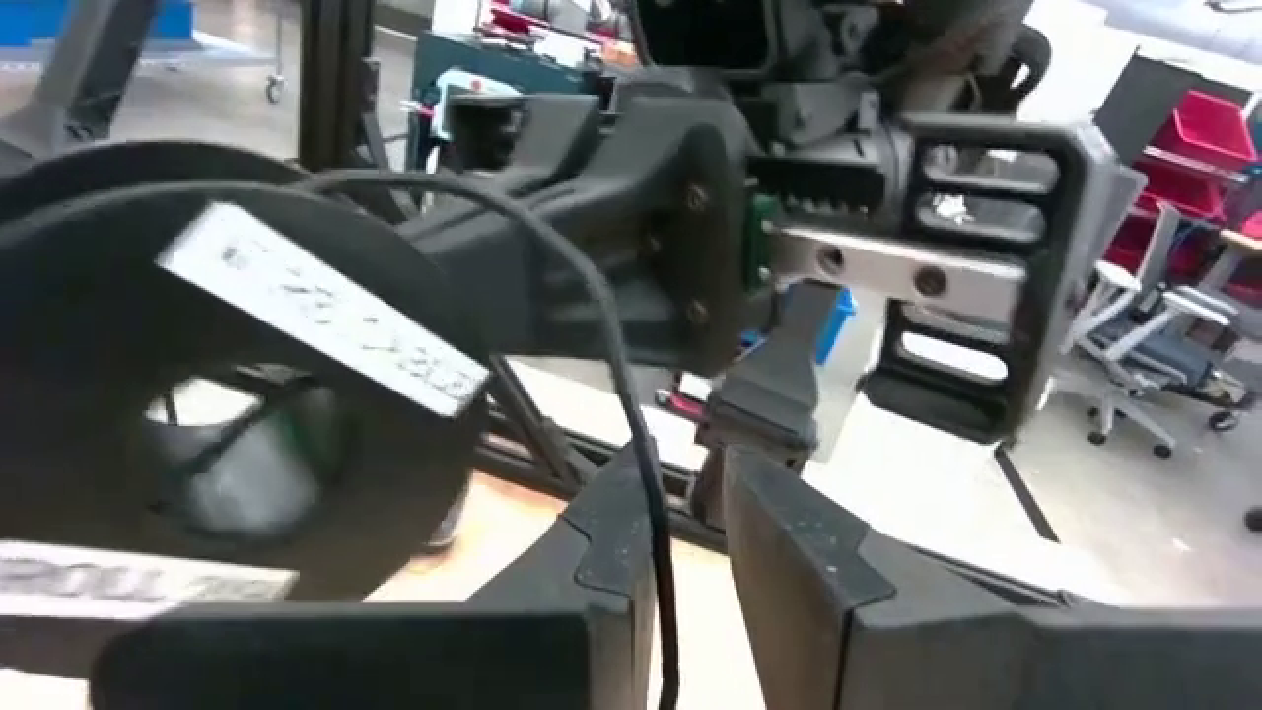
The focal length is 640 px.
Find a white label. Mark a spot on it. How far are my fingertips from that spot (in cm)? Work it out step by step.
Where the fingertips would meet: at (696, 466), depth ≈ 10.9 cm
White label: at (229, 255), depth ≈ 6.7 cm
Forward = object depth - fingertip depth = 6.7 - 10.9 = -4.2 cm
Right of the fingertips ≈ -5.3 cm
Down from the fingertips ≈ -2.9 cm
Distance = √(forward² + right² + down²) = √((-4.2)² + (-5.3)² + (-2.9)²) = 7.4 cm
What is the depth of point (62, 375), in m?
0.062
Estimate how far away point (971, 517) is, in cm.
67.3
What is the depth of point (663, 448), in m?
0.634
